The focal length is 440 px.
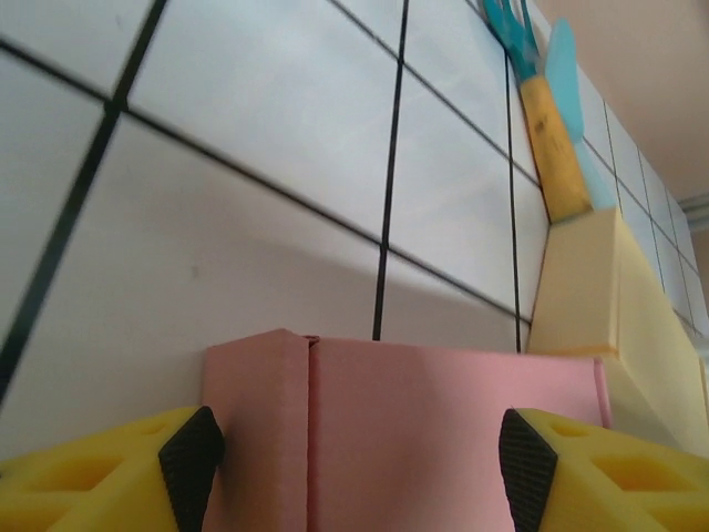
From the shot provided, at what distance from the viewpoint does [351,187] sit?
16.6cm

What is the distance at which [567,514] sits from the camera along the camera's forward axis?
6.6cm

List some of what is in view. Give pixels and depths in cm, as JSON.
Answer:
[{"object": "pink paper box", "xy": [443, 432], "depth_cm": 10.9}]

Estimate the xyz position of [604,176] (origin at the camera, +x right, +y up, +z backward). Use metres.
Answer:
(0.229, 0.083, -0.395)

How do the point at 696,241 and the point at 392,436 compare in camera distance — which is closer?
the point at 392,436

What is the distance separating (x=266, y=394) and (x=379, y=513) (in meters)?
0.035

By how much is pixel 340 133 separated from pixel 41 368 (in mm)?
123

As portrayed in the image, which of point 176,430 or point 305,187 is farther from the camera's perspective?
point 305,187

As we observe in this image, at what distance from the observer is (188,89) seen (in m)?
0.128

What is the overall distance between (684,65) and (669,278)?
0.224m

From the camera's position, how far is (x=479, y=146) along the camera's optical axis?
0.797 feet

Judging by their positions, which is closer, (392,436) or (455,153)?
(392,436)

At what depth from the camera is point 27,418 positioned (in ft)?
0.283

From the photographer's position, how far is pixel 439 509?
0.335ft

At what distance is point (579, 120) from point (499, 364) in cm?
29.2

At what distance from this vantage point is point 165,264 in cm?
11.2

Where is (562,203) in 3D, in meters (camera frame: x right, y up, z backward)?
(0.132, 0.041, -0.274)

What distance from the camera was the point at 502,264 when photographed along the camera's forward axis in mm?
230
